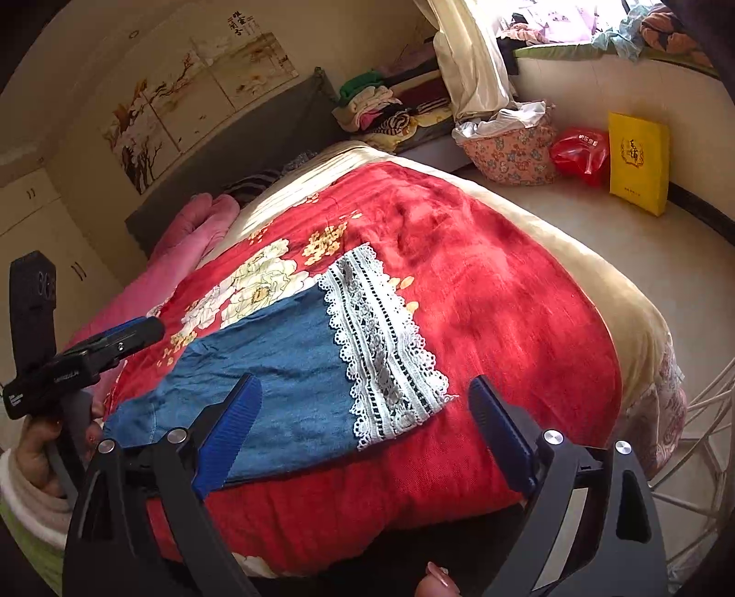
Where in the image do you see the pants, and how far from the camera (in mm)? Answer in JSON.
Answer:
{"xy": [276, 363], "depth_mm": 260}

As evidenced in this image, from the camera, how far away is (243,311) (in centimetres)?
40.6

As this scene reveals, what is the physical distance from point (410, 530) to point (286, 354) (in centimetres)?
19.3

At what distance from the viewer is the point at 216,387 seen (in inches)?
10.93

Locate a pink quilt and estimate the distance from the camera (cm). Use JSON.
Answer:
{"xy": [183, 248], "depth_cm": 96.9}

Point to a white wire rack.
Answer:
(703,440)

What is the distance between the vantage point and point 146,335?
152mm

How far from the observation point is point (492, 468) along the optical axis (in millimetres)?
133

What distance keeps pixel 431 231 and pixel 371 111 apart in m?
1.53

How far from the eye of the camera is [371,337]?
0.735ft

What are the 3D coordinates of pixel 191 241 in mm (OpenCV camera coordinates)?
(-739, -256, 1016)

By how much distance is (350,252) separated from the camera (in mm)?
298

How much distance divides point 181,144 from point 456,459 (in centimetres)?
275.7

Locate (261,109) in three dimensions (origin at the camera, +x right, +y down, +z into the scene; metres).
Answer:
(-0.812, -1.508, 1.717)

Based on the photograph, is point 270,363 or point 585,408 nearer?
point 585,408

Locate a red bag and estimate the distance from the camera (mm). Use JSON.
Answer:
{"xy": [578, 152], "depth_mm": 892}

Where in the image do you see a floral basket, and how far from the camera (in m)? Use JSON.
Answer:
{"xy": [510, 152], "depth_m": 1.083}

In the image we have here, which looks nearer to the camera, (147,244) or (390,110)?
(390,110)

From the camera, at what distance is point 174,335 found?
1.570ft

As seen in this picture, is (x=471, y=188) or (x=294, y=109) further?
(x=294, y=109)

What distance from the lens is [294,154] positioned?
188.1 cm

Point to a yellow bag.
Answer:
(639,160)

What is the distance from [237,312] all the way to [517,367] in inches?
15.60
